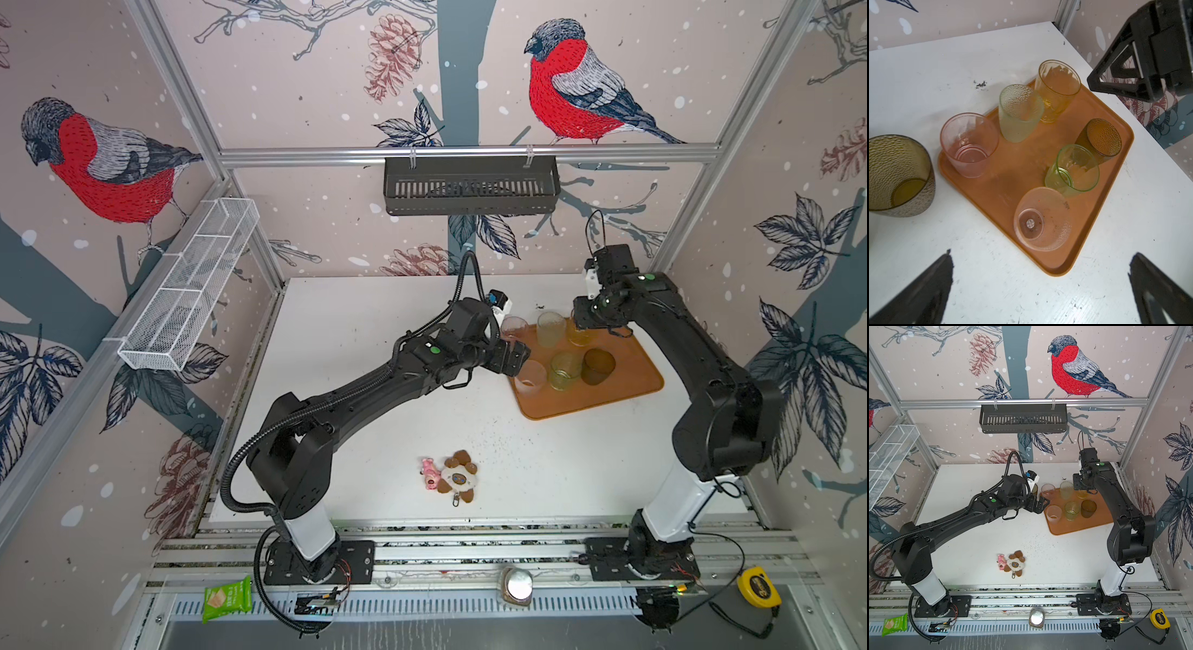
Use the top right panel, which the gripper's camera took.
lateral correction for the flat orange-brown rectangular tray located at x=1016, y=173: left
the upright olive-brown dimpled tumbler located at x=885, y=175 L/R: left
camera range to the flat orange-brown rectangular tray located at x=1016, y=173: 32.5 centimeters
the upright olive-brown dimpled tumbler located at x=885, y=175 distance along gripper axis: 14.0 centimeters
